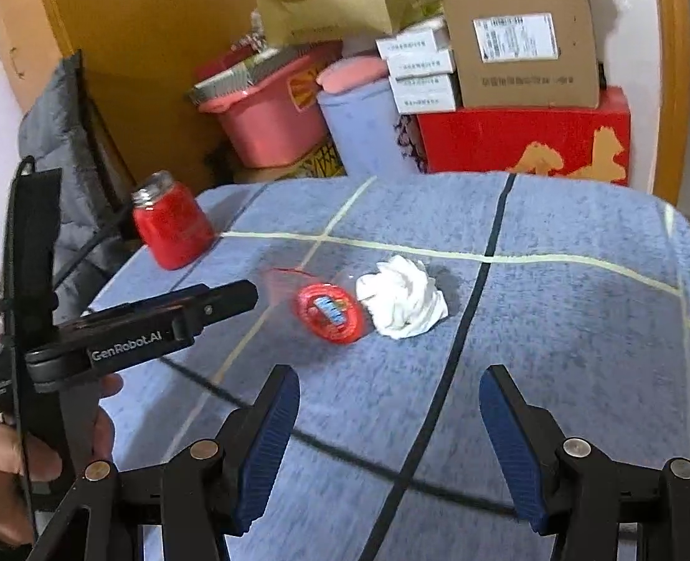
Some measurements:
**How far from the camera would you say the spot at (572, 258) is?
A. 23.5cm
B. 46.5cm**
A.

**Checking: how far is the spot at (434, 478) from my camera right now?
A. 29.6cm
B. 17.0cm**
B.

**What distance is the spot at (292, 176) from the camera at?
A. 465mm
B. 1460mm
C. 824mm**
C.

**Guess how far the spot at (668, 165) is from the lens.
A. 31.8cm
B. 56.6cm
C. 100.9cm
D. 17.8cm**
B.

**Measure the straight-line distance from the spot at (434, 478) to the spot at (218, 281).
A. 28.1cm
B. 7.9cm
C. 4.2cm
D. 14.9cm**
A.

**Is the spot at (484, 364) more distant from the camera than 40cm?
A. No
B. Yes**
A.

